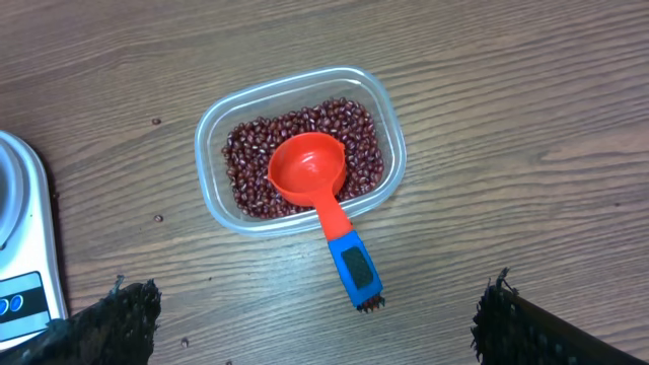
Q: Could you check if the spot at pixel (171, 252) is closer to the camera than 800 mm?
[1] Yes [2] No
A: [1] Yes
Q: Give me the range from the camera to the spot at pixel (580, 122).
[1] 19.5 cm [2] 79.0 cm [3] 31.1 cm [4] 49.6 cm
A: [3] 31.1 cm
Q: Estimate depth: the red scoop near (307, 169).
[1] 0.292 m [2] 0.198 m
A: [1] 0.292 m
